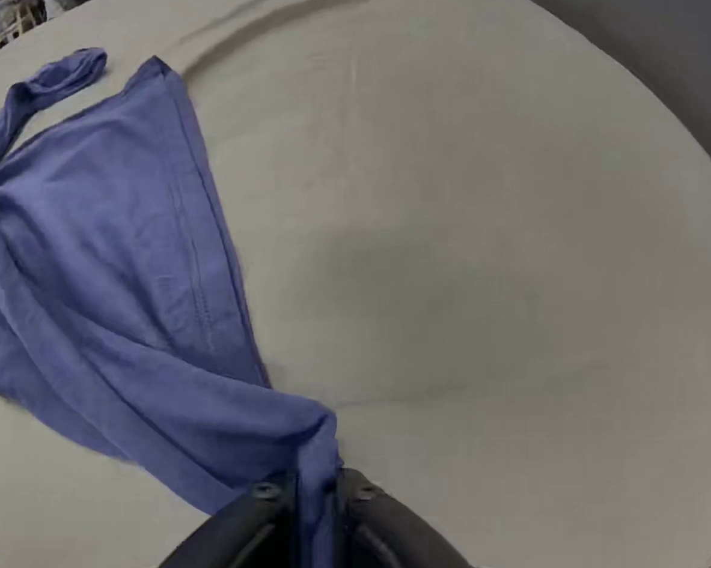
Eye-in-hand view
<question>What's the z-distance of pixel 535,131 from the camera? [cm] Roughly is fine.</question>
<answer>23</answer>
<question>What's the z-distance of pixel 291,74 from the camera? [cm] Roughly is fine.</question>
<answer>23</answer>
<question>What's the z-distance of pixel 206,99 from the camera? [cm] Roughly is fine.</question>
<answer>20</answer>
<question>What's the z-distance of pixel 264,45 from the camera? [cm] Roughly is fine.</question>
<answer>25</answer>
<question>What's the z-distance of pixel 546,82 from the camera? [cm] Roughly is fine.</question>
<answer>27</answer>
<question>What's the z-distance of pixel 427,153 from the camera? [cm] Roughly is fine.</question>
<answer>20</answer>
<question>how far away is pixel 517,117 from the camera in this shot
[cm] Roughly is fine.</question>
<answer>23</answer>
